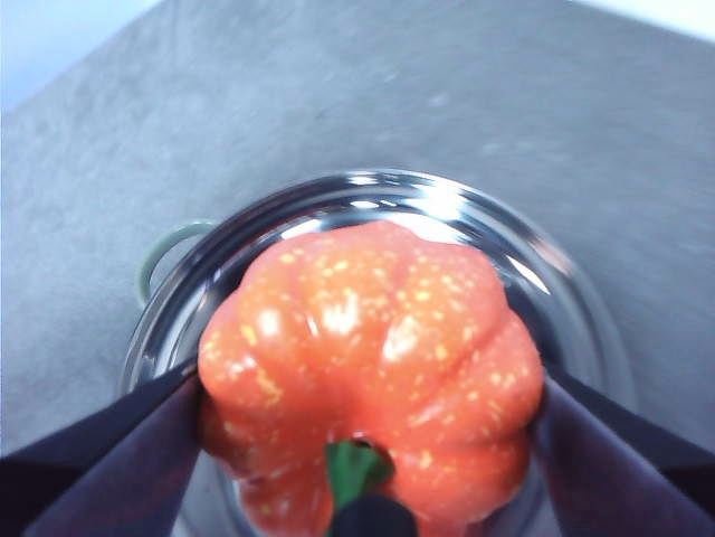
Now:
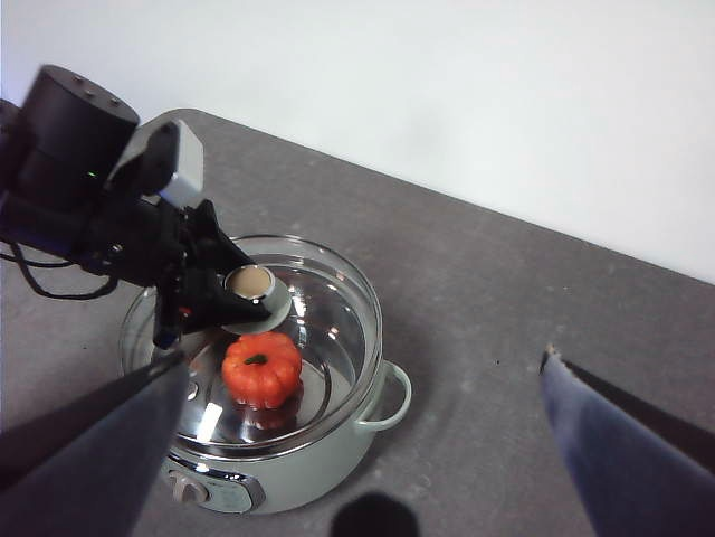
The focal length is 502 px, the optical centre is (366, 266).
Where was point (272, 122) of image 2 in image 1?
out of view
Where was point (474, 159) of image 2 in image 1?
out of view
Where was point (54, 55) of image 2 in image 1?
out of view
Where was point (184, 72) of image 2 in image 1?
out of view
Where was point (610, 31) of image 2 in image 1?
out of view
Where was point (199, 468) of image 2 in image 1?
out of view
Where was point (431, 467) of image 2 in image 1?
out of view
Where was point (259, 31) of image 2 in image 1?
out of view
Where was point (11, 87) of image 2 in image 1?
out of view
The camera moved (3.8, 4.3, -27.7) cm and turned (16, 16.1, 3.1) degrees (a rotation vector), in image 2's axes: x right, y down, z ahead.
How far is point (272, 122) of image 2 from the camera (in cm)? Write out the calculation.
In image 1: out of view, so can't triangulate
Estimated depth ~ 97.0 cm
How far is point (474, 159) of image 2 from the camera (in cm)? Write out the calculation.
In image 1: out of view, so can't triangulate
Estimated depth ~ 81.5 cm
